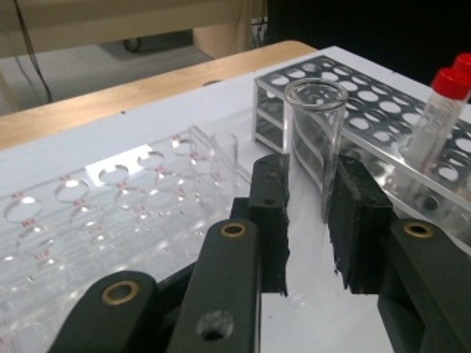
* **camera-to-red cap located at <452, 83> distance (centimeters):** 18.4
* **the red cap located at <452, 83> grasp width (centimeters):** 2.1
